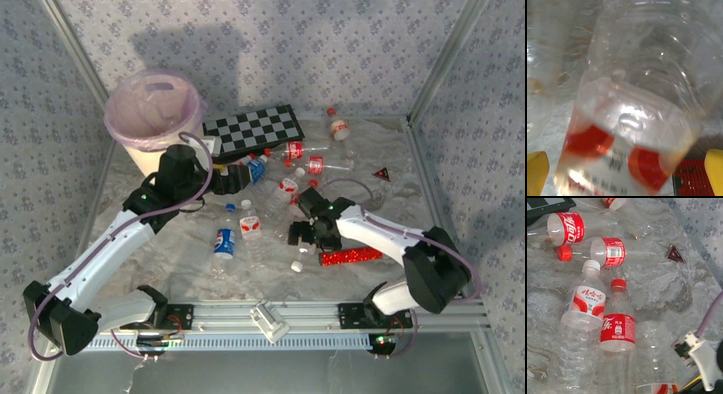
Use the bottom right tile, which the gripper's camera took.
Robot, how far are your fingertips from the plastic bottles at pixel (585, 308)?
0.27 m
